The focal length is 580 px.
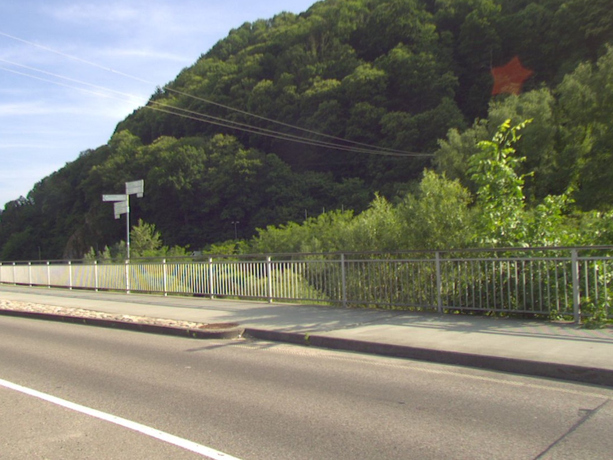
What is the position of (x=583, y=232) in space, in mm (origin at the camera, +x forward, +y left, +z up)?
(11411, -5178, -67)

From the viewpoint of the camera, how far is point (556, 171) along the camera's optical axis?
226 ft

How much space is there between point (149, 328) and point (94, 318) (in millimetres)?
2201

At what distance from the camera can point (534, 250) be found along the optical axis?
10.0 m

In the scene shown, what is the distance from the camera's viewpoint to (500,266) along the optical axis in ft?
35.0

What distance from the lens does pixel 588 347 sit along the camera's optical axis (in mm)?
7012

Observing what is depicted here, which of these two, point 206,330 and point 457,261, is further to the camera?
point 457,261

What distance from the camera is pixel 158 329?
11.0 meters

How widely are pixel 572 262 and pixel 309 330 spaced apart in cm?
453

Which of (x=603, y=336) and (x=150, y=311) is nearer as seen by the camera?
(x=603, y=336)

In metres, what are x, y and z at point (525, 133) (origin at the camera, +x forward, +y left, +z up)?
(69.82, -25.14, 10.78)

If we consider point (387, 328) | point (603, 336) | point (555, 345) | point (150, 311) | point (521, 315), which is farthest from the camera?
point (150, 311)

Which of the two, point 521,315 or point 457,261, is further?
point 457,261

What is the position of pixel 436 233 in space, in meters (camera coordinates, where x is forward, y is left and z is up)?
(11.18, -2.44, -0.07)

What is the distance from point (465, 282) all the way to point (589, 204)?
250 cm

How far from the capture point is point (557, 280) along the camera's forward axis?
993cm

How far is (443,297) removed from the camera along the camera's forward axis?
1132 centimetres

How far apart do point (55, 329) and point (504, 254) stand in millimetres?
8783

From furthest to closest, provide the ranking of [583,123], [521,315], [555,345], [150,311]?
[583,123] > [150,311] > [521,315] > [555,345]

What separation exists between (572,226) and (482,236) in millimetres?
1659

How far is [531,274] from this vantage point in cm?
1020

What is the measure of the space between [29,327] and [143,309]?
287cm

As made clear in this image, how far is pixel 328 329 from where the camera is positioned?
363 inches
